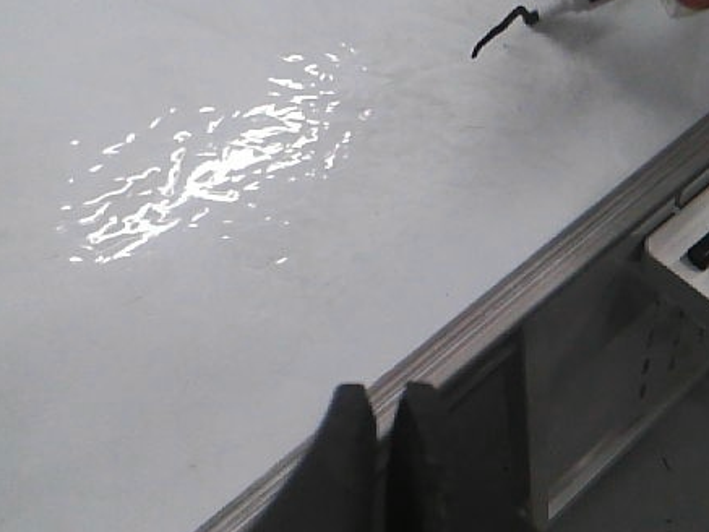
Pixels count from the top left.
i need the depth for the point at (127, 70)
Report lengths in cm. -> 27.0
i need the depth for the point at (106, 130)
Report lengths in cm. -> 26.9
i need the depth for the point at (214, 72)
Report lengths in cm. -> 28.1
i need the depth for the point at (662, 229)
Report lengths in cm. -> 49.9
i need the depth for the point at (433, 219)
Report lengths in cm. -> 31.8
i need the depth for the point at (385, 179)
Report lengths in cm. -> 30.9
